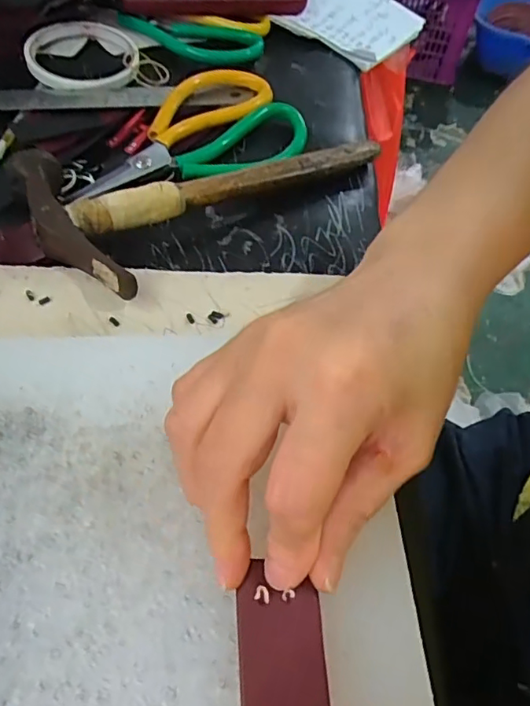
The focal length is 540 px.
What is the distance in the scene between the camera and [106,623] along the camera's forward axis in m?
0.181

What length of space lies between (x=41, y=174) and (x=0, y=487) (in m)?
0.202

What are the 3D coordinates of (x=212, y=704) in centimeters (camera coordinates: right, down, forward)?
(-1.6, 11.0, 17.0)

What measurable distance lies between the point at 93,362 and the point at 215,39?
363 millimetres

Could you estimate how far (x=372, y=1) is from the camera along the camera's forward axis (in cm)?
54.2

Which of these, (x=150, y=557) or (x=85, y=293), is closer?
(x=150, y=557)

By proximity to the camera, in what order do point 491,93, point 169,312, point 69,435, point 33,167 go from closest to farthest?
1. point 69,435
2. point 169,312
3. point 33,167
4. point 491,93

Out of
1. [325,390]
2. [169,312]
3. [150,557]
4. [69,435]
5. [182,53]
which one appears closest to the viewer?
[325,390]

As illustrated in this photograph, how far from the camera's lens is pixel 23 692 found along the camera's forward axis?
169 millimetres

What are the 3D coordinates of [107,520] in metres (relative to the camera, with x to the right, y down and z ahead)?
(-0.058, 0.061, 0.200)

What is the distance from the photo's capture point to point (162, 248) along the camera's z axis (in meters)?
0.336

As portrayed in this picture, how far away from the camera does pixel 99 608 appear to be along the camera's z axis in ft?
0.603

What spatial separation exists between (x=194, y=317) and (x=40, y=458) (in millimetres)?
102

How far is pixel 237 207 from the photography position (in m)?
0.347

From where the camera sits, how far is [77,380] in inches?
9.12

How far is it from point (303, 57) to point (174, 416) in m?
0.406

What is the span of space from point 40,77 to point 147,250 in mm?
194

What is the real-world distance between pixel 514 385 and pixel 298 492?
1158 millimetres

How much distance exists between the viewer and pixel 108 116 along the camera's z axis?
0.400 m

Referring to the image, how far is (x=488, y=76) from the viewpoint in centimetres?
198.7

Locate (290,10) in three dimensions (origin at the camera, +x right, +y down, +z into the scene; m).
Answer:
(0.023, -0.305, 0.485)

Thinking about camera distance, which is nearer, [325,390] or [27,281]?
[325,390]

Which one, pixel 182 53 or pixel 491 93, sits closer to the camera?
pixel 182 53
